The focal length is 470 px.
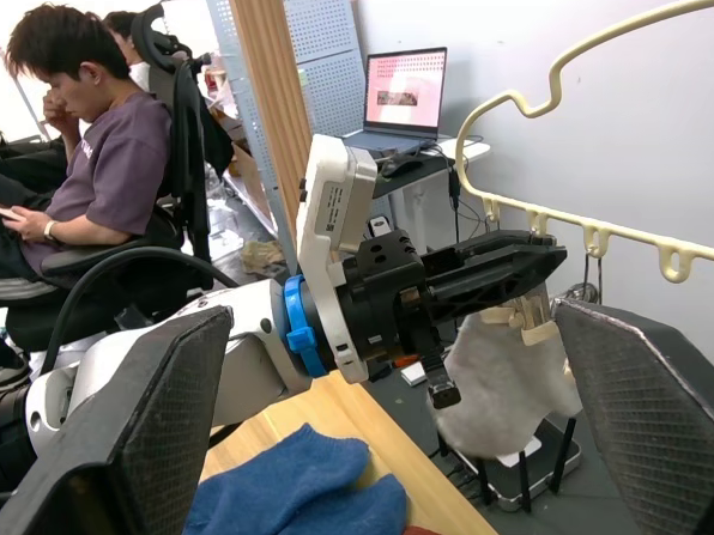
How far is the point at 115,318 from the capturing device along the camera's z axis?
116.3 centimetres

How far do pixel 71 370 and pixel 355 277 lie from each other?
165 mm

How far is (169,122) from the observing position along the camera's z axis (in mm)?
1176

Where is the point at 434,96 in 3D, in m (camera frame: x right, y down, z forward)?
(0.215, -0.477, 1.301)

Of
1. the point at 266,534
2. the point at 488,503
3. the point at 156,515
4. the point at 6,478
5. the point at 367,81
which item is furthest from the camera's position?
the point at 367,81

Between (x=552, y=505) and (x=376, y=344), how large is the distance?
0.986 m

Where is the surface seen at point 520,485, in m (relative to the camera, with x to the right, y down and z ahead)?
(0.350, 0.467, 0.999)

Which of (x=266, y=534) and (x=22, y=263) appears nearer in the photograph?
(x=266, y=534)

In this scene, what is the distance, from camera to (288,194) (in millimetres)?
397

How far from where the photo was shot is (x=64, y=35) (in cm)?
102.7

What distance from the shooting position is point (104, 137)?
107.9 centimetres

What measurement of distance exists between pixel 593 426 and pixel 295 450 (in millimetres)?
370

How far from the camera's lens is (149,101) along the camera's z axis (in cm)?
112.0

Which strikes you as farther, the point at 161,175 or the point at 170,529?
the point at 161,175

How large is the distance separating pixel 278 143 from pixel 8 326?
3.858 ft

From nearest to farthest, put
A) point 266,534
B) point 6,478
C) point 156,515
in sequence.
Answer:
1. point 156,515
2. point 6,478
3. point 266,534

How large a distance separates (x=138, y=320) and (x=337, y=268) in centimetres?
111.9

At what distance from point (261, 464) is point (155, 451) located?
0.382 meters

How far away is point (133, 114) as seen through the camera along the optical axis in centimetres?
108.2

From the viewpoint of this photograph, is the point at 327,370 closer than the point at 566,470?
Yes

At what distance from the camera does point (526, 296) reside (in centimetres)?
24.2

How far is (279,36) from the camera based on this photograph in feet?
1.131

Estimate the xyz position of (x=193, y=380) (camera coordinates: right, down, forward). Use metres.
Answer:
(-0.029, 0.020, 0.082)
